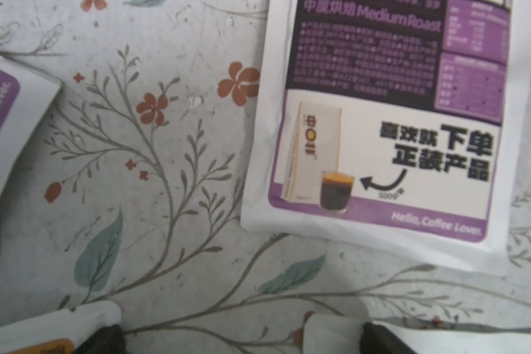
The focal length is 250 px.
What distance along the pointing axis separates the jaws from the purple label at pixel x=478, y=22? About 4.2 centimetres.
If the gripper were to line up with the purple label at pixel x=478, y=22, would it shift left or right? Right.
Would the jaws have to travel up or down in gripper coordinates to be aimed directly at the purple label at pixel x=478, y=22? Up.
